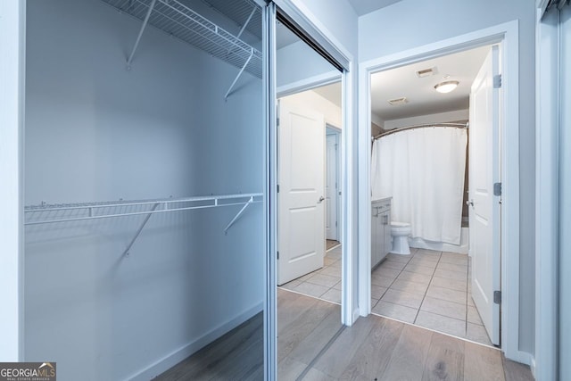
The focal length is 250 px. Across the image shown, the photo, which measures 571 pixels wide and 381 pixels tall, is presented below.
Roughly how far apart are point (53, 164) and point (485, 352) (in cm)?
262

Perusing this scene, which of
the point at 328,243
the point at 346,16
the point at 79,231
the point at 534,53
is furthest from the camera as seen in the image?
the point at 328,243

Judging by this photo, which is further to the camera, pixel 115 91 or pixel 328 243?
pixel 328 243

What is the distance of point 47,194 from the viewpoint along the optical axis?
41.4 inches

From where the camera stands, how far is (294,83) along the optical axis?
2162 mm

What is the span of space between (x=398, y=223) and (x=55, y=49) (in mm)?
4123

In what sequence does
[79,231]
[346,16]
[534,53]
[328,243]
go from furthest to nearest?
1. [328,243]
2. [346,16]
3. [534,53]
4. [79,231]

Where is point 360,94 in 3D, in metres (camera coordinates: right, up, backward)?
(0.61, 0.78, -2.04)

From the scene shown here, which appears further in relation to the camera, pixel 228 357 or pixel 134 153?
pixel 228 357

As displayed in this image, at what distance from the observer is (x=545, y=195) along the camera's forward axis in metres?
1.26

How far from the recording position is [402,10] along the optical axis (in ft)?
6.21

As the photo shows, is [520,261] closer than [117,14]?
No

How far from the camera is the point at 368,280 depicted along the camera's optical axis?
6.84 ft

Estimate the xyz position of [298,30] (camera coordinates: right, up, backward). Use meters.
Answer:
(0.08, 0.95, -1.49)

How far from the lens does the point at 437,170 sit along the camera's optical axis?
13.3 ft

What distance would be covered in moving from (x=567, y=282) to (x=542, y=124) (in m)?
0.77

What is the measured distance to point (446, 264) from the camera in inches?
133

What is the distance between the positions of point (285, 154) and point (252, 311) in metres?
1.41

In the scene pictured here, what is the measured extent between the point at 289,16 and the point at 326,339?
2.06 metres

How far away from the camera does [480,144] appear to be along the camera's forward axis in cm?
202

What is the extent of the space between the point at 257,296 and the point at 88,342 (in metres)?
1.02

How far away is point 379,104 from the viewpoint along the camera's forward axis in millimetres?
4168

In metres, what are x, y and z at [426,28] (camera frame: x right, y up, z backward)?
(1.01, 1.17, -1.81)
